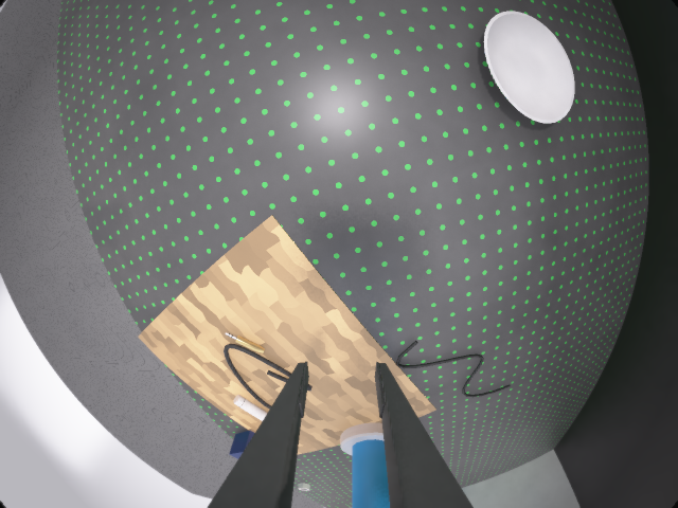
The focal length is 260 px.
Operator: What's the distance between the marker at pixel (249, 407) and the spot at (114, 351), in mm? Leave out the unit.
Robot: 2074
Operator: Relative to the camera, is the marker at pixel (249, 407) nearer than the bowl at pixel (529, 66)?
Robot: no
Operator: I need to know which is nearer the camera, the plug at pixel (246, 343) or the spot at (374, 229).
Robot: spot at (374, 229)
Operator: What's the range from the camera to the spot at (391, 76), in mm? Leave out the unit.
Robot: 166
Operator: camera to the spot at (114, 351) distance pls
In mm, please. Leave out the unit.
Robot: 1416
